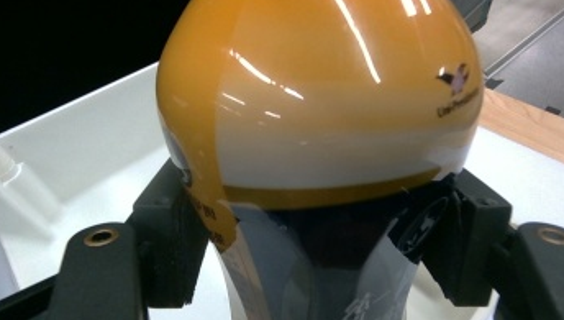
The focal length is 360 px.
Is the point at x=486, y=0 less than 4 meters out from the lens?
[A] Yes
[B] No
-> A
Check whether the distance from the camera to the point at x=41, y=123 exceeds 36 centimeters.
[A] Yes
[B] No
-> B
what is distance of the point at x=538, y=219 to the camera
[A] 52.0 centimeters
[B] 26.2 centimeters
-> B
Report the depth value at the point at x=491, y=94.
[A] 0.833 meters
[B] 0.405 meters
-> B
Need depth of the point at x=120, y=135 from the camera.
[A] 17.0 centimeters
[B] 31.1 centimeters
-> B
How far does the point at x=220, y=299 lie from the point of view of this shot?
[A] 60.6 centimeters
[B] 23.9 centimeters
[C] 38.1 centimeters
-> B
